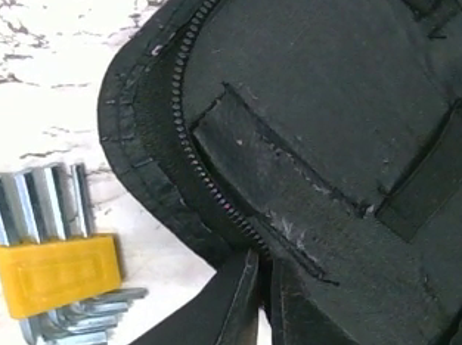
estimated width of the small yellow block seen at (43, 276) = 0.8in.
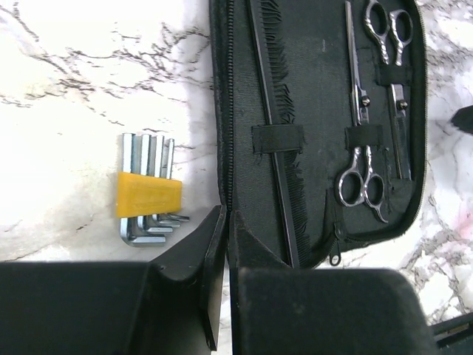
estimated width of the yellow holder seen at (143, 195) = 0.8in.
